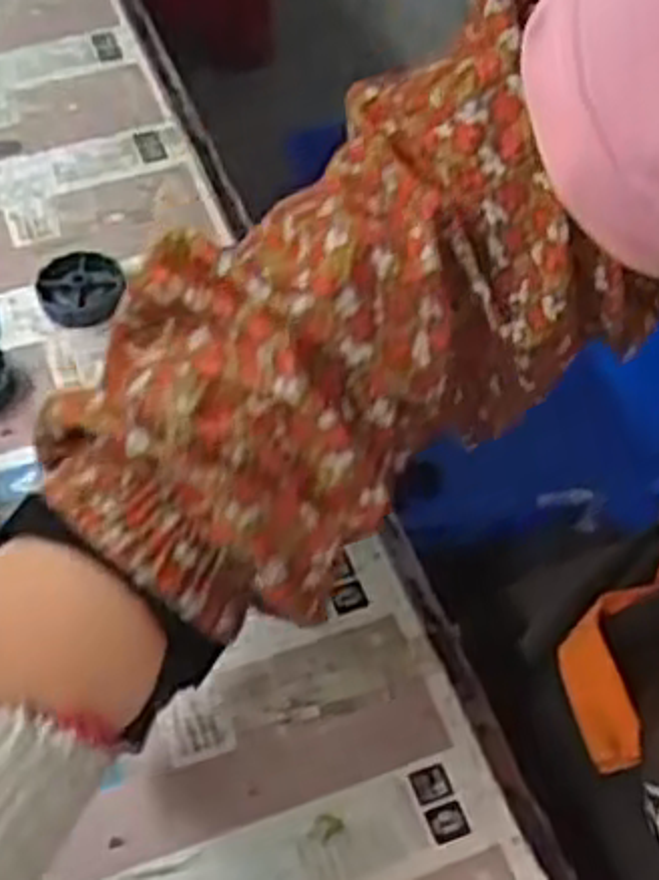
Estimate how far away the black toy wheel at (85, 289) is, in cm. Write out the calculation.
Opposite edges: (34, 287), (126, 287)
Real size ≈ 4.1 cm
Apparent size = 126 - 34 = 92 px
Focal length ≈ 1230 px
Distance = focal length · real size / apparent size = 1230 · 4.1 / 92 = 54.8 cm
